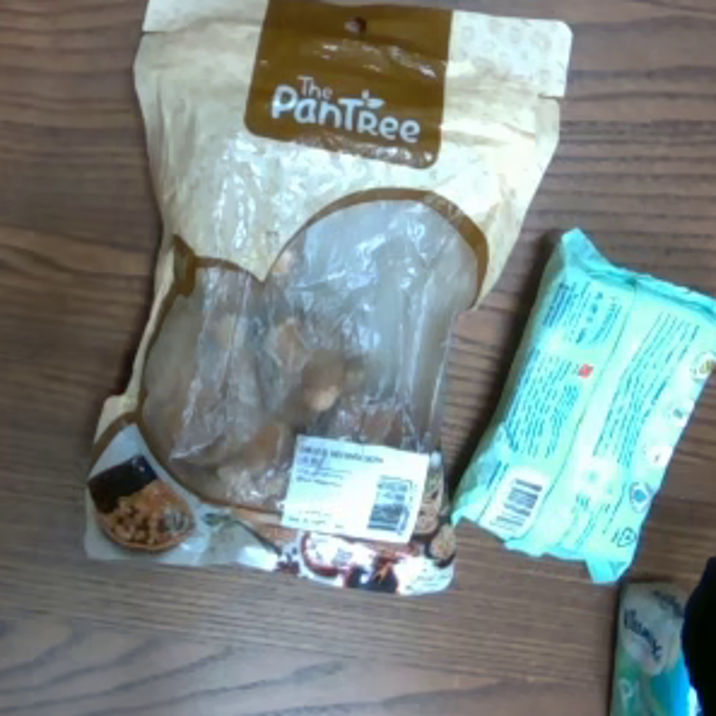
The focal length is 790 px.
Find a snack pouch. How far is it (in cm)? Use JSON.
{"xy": [353, 124], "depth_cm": 27.8}
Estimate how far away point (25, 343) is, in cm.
31.2
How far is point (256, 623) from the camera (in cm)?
33.0
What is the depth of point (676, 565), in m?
0.334
